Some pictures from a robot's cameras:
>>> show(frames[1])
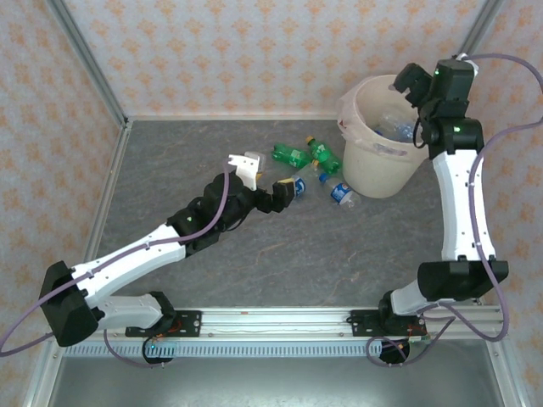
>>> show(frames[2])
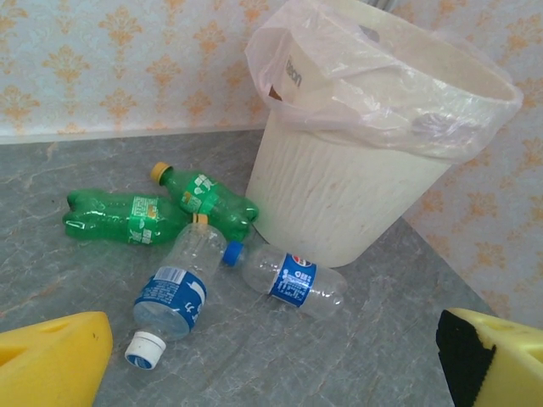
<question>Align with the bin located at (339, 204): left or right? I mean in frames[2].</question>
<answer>right</answer>
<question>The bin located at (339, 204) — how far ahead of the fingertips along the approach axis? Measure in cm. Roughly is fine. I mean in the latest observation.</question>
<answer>29cm more.</answer>
